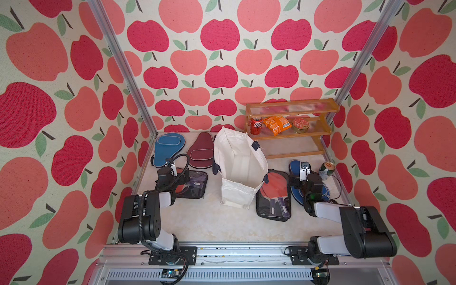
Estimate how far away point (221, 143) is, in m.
0.939
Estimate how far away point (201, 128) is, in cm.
124.6
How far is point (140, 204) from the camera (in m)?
0.519
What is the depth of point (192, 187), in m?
0.939
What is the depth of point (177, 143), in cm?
111.3
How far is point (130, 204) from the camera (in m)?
0.488
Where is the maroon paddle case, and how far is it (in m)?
(201, 151), 1.067 m
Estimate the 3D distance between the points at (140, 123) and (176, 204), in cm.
56.8
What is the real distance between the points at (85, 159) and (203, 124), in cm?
71.1
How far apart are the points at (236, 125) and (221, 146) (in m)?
0.373
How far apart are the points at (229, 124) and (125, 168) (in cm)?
68.9
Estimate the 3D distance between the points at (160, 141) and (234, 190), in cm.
63.3
